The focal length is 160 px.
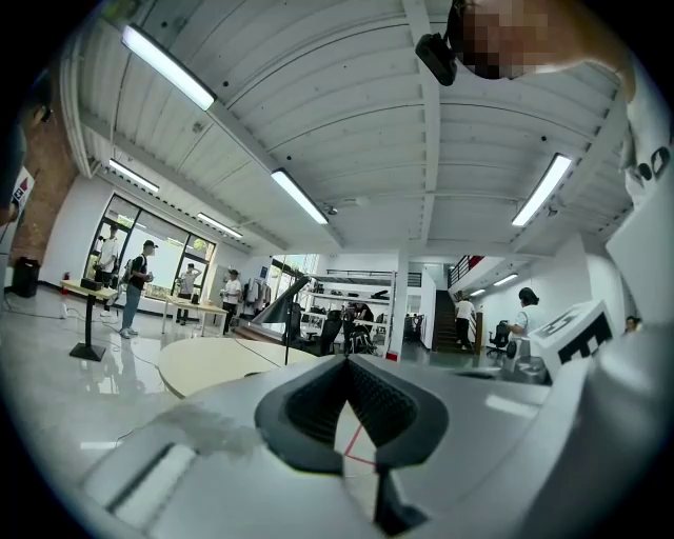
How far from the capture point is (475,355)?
2887 mm

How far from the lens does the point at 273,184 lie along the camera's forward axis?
1.94 meters

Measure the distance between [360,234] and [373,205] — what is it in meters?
0.87

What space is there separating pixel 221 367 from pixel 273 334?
342.9 centimetres

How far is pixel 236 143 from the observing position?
1162 mm

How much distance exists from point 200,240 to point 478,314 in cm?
739.9

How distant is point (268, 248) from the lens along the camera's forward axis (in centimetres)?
408.4

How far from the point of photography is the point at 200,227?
3105 millimetres

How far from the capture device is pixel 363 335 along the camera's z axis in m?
1.80

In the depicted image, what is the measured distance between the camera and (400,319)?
99.47 inches

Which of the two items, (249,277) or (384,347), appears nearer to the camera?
(384,347)

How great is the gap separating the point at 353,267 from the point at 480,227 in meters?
3.43

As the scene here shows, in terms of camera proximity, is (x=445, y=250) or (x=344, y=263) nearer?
(x=445, y=250)

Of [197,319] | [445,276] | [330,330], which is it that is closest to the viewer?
[330,330]

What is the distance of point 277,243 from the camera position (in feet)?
11.97

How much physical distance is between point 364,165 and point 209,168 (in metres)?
2.11

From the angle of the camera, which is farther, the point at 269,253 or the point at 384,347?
the point at 269,253

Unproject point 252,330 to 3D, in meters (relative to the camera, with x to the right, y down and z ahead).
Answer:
(-2.263, 1.467, 3.677)

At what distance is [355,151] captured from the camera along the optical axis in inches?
53.00

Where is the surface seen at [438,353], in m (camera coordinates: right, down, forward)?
(2.386, 1.932, 3.242)

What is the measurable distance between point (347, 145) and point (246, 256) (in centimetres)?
405.4

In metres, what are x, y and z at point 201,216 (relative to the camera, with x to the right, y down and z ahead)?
(-2.496, -1.036, 2.246)

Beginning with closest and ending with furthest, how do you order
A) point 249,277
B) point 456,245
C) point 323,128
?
point 323,128 → point 456,245 → point 249,277
